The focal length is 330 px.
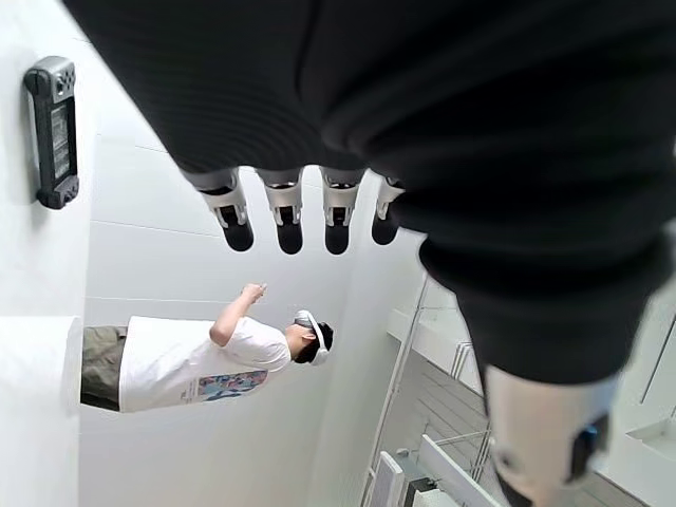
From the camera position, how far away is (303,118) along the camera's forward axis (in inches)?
2.79

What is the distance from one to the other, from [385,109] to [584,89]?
28 millimetres

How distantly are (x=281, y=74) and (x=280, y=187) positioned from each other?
9.5 centimetres

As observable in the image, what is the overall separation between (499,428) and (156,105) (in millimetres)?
104

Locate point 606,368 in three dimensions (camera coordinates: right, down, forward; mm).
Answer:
(56, 20, 71)

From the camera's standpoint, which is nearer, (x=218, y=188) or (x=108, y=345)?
(x=218, y=188)

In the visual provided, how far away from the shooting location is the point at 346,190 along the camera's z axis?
0.152m

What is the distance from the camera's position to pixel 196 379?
1103 millimetres

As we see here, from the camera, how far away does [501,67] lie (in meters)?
0.044

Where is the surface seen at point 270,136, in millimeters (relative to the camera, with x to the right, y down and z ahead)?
(-17, -31, 76)

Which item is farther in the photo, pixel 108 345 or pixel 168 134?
pixel 108 345

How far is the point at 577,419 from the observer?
77 mm

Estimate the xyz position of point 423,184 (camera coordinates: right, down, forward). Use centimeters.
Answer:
(1.6, -1.8, 6.6)

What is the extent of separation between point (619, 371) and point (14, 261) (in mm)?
403

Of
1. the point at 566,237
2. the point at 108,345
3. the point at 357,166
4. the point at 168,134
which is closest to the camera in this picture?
the point at 566,237

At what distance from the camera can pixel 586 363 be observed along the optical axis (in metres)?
0.070

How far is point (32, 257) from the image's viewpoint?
0.320 meters

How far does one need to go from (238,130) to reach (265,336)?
116.4cm

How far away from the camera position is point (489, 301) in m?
0.064

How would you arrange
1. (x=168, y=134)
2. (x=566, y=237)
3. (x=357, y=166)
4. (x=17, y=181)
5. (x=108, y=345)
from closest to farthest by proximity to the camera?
1. (x=566, y=237)
2. (x=168, y=134)
3. (x=357, y=166)
4. (x=17, y=181)
5. (x=108, y=345)

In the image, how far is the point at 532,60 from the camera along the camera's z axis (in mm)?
43

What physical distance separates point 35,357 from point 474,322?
1.524ft

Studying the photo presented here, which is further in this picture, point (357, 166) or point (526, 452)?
point (357, 166)
